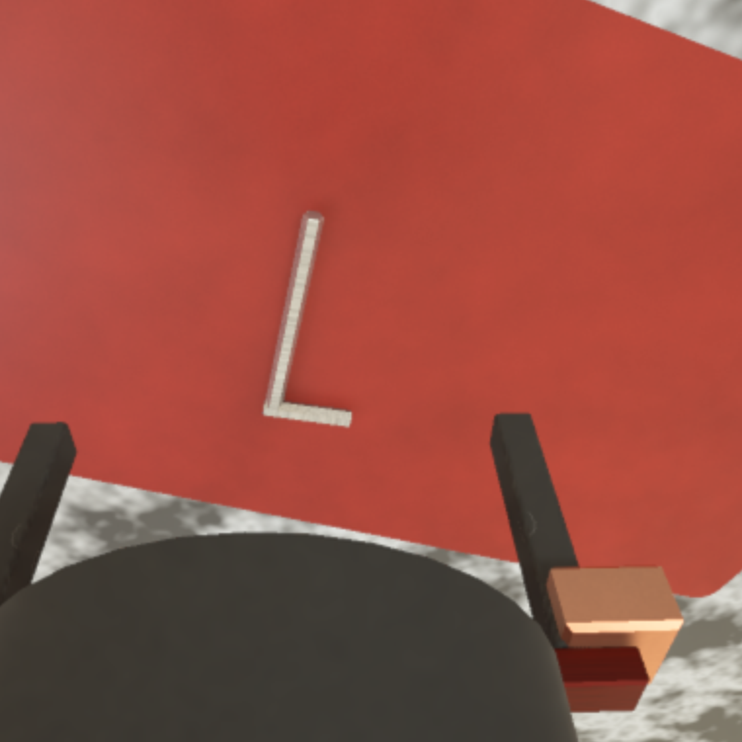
What is the remaining forward travel for the fingers to reach the spot at (88,301)?
Answer:
92 millimeters
how far the hex key from gripper fingers
Answer:
95 millimeters
The gripper needs to line up with the spot at (88,301); what side-to-side move does that take?
Answer:
left: 69 millimeters
How far apart are the jaw tips and the spot at (551,289)?
Answer:
126 millimeters
